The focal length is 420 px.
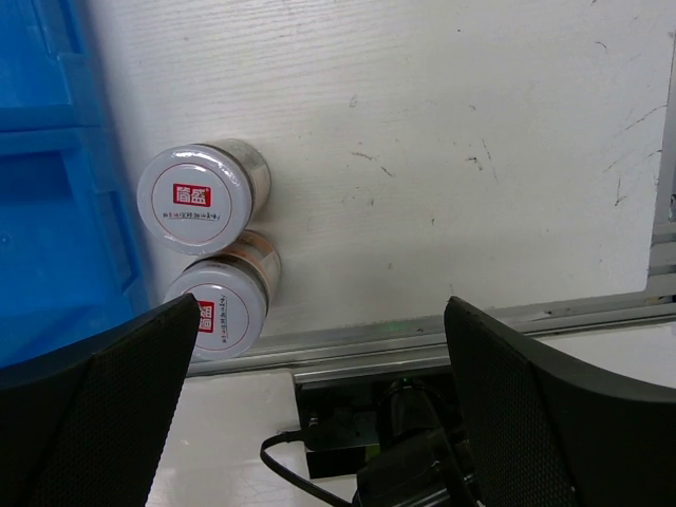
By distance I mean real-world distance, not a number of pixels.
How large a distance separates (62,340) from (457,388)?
0.28 meters

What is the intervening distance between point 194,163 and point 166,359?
12.9 cm

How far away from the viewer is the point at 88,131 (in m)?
0.26

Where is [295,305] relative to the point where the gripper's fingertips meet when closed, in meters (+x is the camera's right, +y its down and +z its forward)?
(-0.030, 0.022, 0.202)

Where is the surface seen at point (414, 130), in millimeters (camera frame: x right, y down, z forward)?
(57, -96, 307)

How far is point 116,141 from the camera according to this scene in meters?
0.30

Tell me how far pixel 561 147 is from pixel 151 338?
1.042 feet

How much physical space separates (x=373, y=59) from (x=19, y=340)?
324 mm

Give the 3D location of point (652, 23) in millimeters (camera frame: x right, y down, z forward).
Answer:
(220, -166, 288)

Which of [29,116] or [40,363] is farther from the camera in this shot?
[29,116]

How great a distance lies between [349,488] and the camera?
1.348 ft

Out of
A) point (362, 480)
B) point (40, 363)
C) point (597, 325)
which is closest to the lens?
point (40, 363)

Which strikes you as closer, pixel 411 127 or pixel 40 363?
pixel 40 363

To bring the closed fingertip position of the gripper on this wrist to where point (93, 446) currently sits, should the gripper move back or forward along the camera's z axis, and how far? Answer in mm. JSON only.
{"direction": "back", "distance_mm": 62}

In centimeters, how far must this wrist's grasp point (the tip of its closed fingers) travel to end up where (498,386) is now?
6.9

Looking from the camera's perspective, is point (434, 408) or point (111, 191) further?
point (434, 408)

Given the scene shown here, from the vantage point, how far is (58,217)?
1.052ft

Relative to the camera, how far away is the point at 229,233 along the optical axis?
232 mm

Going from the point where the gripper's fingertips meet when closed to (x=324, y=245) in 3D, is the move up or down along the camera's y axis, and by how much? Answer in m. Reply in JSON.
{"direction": "up", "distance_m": 0.028}

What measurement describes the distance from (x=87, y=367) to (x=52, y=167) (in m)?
0.29

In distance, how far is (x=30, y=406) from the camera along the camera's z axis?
69mm

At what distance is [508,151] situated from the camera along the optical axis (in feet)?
1.03

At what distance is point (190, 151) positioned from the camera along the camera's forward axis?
21.9cm

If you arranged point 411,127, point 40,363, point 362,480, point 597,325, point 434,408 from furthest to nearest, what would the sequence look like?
point 597,325, point 434,408, point 411,127, point 362,480, point 40,363

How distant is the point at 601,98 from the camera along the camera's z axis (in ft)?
0.99

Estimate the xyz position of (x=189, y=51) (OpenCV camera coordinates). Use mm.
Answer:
(-104, -146, 288)

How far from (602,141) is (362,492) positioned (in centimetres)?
30.7
